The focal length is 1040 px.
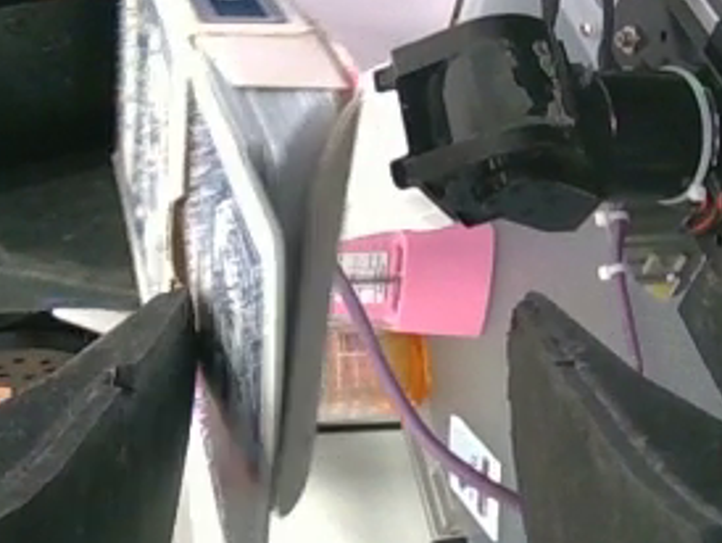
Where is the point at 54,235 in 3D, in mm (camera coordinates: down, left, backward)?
(-7, 62, -208)

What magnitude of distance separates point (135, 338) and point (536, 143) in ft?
1.020

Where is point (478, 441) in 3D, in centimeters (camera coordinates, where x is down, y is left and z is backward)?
(12.9, -9.0, -81.0)

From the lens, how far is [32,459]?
8.6 centimetres

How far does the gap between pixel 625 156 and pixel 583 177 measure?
0.032 m

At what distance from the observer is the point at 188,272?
15.7 cm

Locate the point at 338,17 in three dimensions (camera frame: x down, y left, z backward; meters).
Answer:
(-0.197, 0.017, -0.787)

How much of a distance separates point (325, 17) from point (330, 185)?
2.263 feet

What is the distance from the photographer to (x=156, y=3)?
6.34 inches

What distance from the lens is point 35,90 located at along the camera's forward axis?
0.215 metres

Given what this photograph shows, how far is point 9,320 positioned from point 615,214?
323mm

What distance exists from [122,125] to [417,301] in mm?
573

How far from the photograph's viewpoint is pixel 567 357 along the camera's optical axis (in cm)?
11.5

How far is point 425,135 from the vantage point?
0.436 metres

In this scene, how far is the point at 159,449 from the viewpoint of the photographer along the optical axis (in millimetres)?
122

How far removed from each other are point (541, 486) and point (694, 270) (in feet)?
1.345

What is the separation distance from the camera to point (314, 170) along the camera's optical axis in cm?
11.8

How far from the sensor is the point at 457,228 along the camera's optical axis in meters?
0.741
